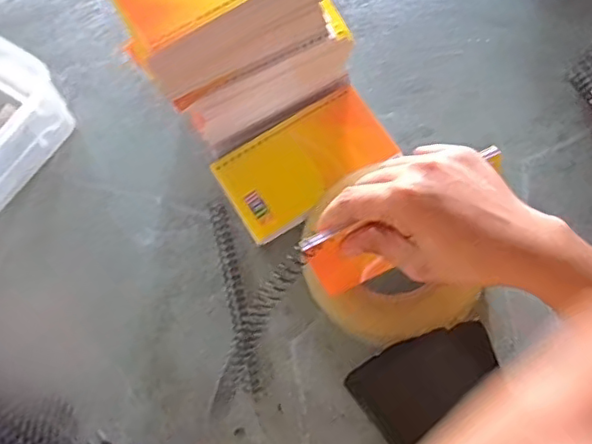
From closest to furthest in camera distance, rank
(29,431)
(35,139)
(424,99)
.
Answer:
(29,431)
(424,99)
(35,139)

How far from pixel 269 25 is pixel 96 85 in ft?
0.76

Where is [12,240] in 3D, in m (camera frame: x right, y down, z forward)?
(-0.227, 0.014, 0.543)

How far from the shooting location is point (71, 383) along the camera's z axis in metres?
0.49

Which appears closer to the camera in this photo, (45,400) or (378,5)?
(45,400)

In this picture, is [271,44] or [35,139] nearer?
[271,44]

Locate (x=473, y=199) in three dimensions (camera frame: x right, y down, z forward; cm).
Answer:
(9.3, -1.2, 29.8)

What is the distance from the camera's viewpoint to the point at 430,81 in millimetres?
516

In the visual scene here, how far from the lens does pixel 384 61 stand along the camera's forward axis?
53.2 cm

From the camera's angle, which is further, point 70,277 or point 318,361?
point 70,277

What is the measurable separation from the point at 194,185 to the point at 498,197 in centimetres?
29.0

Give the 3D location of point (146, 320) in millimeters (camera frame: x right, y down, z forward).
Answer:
(-111, 75, 492)

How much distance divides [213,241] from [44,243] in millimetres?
141

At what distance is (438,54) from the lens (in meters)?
0.53

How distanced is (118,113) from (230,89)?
153 millimetres

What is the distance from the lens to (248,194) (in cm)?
47.7

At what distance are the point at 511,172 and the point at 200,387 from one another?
295mm

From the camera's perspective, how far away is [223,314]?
476mm

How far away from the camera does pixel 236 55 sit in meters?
0.43

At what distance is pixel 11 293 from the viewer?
522 millimetres

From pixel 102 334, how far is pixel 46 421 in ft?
0.22

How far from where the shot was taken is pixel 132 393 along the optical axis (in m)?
0.47

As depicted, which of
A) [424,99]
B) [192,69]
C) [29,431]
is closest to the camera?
[192,69]
